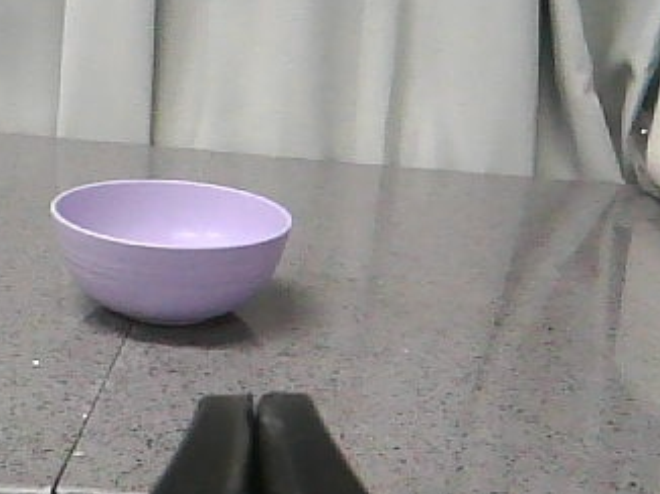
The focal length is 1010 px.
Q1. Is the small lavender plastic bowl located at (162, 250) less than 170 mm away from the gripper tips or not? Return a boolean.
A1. False

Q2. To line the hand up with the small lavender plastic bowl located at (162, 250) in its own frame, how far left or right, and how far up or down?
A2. Left: 44 mm and down: 125 mm

